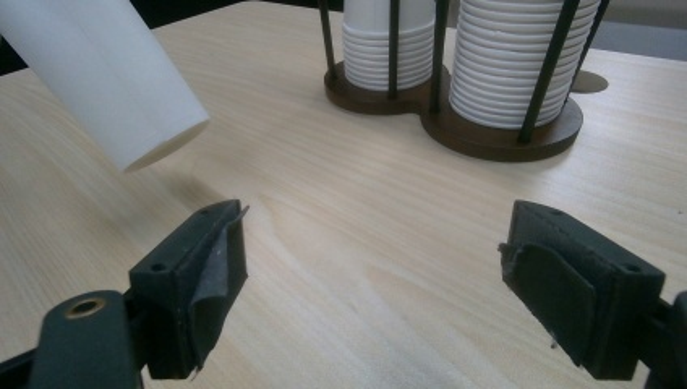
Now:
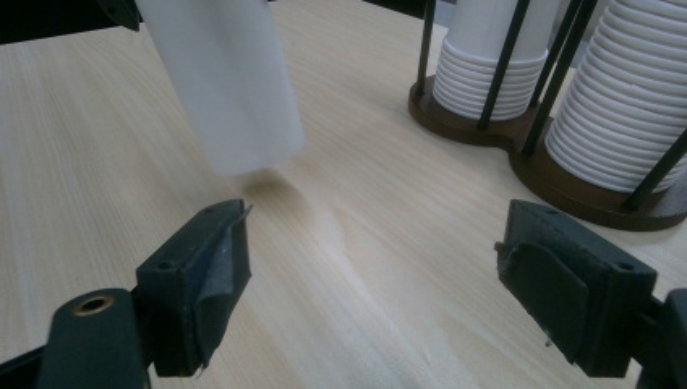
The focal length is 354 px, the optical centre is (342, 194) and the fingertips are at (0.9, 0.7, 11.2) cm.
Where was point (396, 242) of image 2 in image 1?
[321, 213]
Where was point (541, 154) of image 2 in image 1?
[446, 110]
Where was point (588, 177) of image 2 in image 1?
[485, 121]
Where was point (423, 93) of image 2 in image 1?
[336, 77]
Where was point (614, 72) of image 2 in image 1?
[482, 23]
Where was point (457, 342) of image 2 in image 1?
[381, 287]
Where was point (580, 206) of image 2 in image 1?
[486, 149]
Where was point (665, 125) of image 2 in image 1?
[529, 62]
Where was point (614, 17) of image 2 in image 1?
out of view
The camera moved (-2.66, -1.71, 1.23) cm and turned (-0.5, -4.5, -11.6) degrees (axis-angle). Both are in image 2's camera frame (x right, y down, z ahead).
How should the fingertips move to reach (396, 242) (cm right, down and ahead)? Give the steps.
Same point in image 1: (321, 213)
Lens distortion: small
Without the rotation = (321, 213) rotated by (0.5, 4.5, 11.6) degrees = (346, 208)
Parallax in x = 346 − 396 = -50 px
Pixels from centre = 346 − 342 = 4 px
Depth = (focal length × move right − pixels from centre × move ahead) ÷ parallax = (354 × (-2.66) − 4 × 1.23) ÷ (-50) = (-941.64 − 4.92) ÷ (-50) = -946.56 ÷ (-50) = 18.9 cm
Right of the camera = (x − centre x) × depth ÷ focal length = (396 − 342) × 18.9 ÷ 354 = 2.9 cm
Down from the camera = (y − centre y) × depth ÷ focal length = (242 − 194) × 18.9 ÷ 354 = 2.6 cm
From the fingertips = (right, down, depth) − fingertips = (2.9, 2.6, 18.9) − (0.9, 0.7, 11.2) = (2.0, 1.9, 7.7) cm
Would closing now pinch that exact spot? no
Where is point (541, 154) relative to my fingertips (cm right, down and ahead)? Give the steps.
Same point in image 1: (446, 110)
Lens distortion: small
Without the rotation = (446, 110) rotated by (0.5, 4.5, 11.6) degrees = (493, 130)
Parallax in x = 493 − 541 = -48 px
Pixels from centre = 493 − 342 = 151 px
Depth = (focal length × move right − pixels from centre × move ahead) ÷ parallax = (354 × (-2.66) − 151 × 1.23) ÷ (-48) = (-941.64 − 185.73) ÷ (-48) = -1127.37 ÷ (-48) = 23.5 cm
Right of the camera = (x − centre x) × depth ÷ focal length = (541 − 342) × 23.5 ÷ 354 = 13.2 cm
Down from the camera = (y − centre y) × depth ÷ focal length = (154 − 194) × 23.5 ÷ 354 = -2.7 cm
From the fingertips = (right, down, depth) − fingertips = (13.2, -2.7, 23.5) − (0.9, 0.7, 11.2) = (12.3, -3.4, 12.3) cm
Would closing now pinch that exact spot? no
